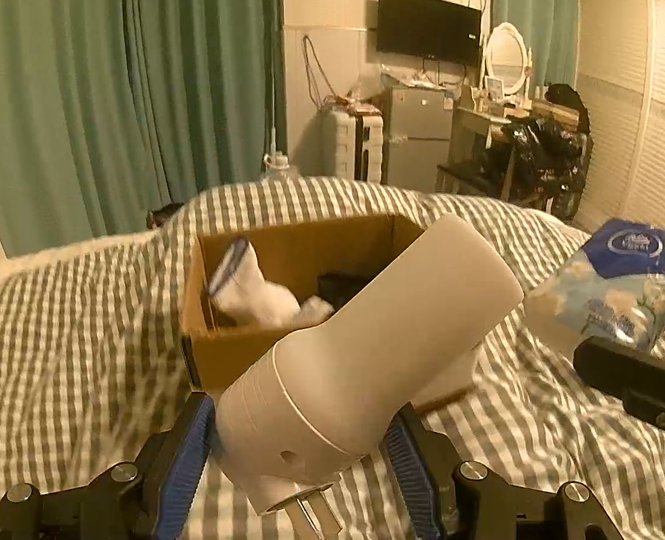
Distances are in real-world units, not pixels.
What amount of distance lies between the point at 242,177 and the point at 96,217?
3.694 ft

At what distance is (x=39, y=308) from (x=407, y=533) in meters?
0.521

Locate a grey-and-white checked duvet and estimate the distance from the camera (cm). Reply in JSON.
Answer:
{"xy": [68, 375], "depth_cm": 34.5}

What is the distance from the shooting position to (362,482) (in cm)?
25.5

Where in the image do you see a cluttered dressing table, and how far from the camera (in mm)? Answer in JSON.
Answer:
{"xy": [524, 120], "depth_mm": 1382}

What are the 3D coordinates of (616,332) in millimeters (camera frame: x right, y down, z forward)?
(96, 18, 98)

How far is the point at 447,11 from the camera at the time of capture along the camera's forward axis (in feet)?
6.216

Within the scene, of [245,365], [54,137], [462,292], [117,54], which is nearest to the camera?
[462,292]

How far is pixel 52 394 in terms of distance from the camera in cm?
31.8

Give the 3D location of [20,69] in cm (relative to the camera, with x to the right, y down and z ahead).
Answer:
(-89.8, -64.5, 70.6)

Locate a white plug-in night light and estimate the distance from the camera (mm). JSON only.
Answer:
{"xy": [360, 351], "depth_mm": 87}

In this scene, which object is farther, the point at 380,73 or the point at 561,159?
the point at 380,73

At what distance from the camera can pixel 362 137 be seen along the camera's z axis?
74.45 inches

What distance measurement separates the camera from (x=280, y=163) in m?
1.766

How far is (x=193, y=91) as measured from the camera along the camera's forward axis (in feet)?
6.476

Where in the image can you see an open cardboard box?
(250, 351)

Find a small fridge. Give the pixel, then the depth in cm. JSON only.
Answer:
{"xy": [416, 133], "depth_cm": 197.8}

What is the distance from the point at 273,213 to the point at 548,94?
8.876ft

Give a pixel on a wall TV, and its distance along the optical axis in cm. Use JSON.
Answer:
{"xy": [425, 30], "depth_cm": 194.9}

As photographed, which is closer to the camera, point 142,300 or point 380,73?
point 142,300

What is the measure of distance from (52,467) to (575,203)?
3.114 m

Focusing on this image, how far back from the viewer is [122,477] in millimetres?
63

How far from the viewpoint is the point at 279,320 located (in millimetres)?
327
